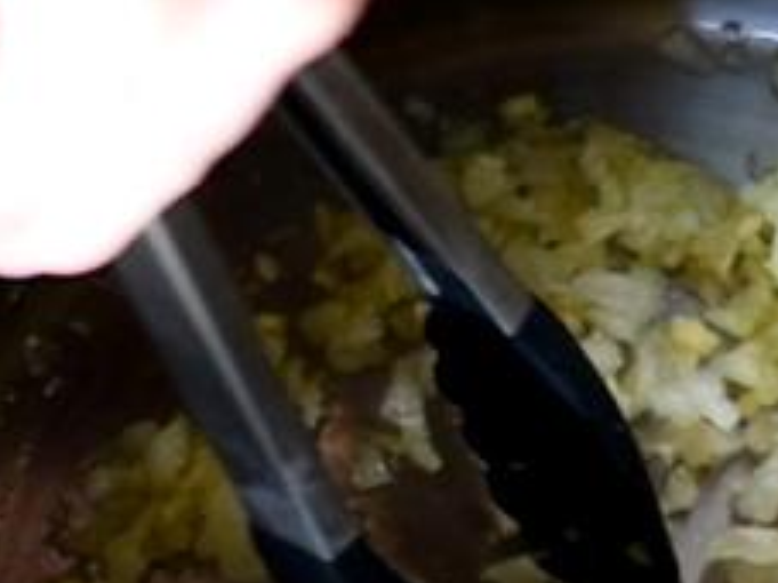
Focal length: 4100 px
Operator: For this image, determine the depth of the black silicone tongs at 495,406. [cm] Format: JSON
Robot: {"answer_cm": 67}
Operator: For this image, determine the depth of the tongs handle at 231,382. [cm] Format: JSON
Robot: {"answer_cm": 62}
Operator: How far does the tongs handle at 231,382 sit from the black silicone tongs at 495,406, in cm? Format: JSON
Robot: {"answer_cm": 6}
